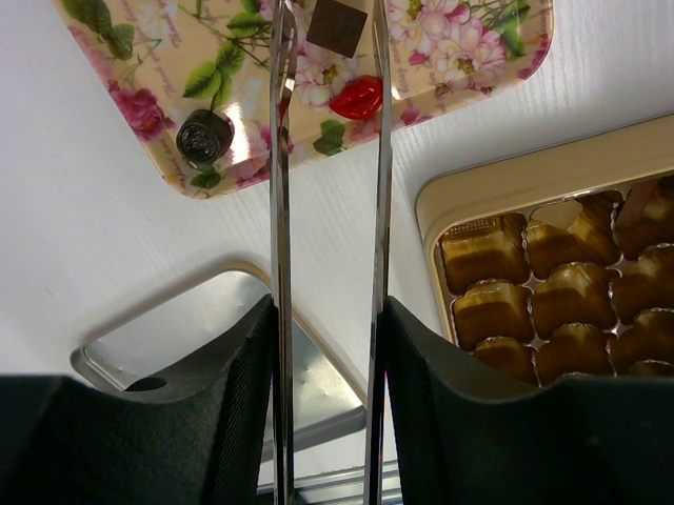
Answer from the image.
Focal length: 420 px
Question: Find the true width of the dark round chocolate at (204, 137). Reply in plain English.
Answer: Approximately 2.6 centimetres.

